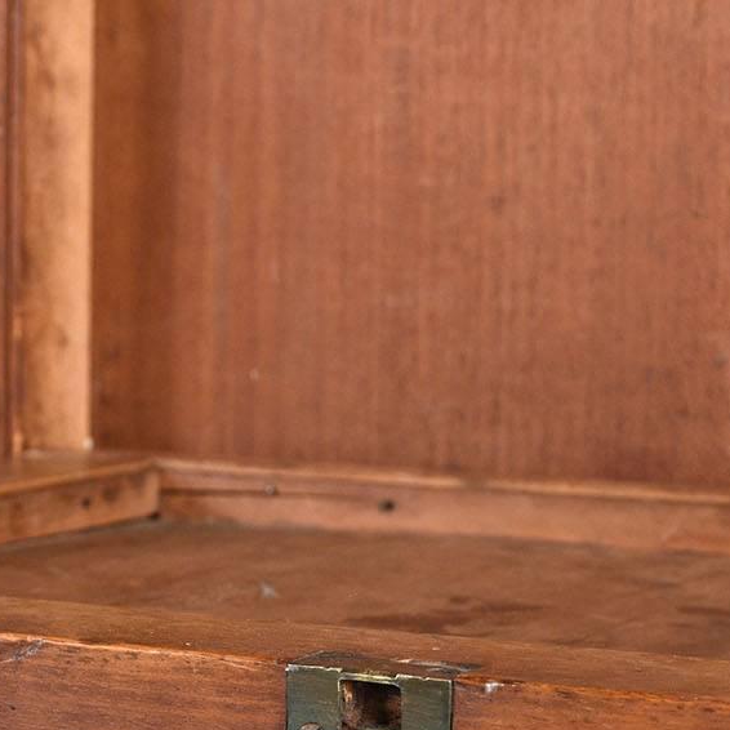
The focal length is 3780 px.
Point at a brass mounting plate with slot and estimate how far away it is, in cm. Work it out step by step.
Location: (369, 713)
Edge pixels: (284, 698), (449, 728)
Span in pixels = sqrt((449 - 284)^2 + (728 - 698)^2) = 168 px
Actual span: about 4.2 cm
Depth = focal length * actual span / span in pixels = 3780 * 4.2 / 168 = 94.5 cm
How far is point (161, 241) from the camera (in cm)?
142.1
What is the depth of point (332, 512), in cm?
133.6
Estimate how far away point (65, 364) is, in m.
1.416
